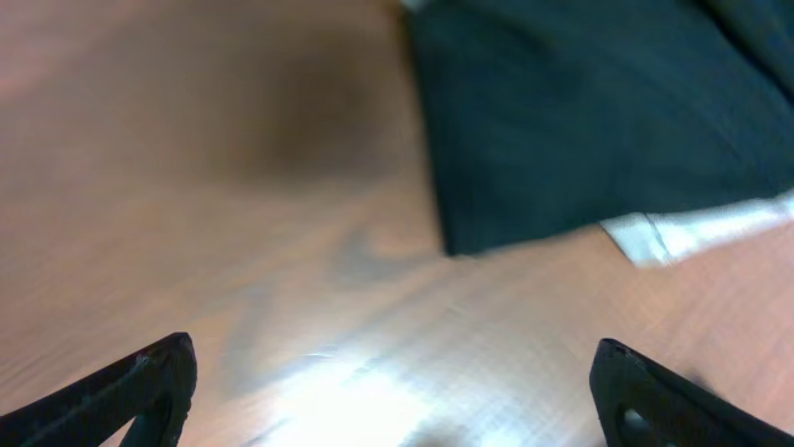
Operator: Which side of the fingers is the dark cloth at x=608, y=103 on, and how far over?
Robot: 121 millimeters to the right
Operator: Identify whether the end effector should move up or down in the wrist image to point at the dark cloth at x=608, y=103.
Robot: up
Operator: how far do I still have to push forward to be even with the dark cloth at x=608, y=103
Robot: 164 millimeters
